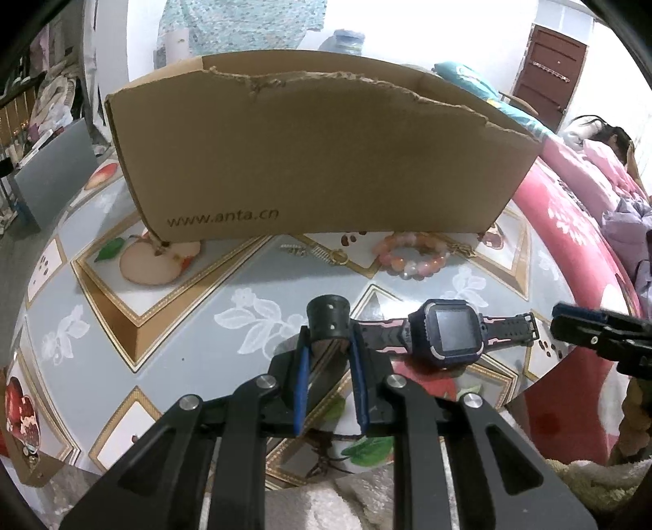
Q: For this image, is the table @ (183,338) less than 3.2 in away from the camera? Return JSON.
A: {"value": false}
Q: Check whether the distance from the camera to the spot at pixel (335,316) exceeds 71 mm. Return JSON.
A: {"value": true}
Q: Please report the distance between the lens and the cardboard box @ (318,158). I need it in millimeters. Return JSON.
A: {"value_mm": 126}
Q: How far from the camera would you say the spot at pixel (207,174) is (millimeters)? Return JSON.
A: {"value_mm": 119}
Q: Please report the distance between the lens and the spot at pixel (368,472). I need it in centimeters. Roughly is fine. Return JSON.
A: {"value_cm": 10}
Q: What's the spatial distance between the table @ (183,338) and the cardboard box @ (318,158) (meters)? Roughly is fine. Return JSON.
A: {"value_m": 0.12}
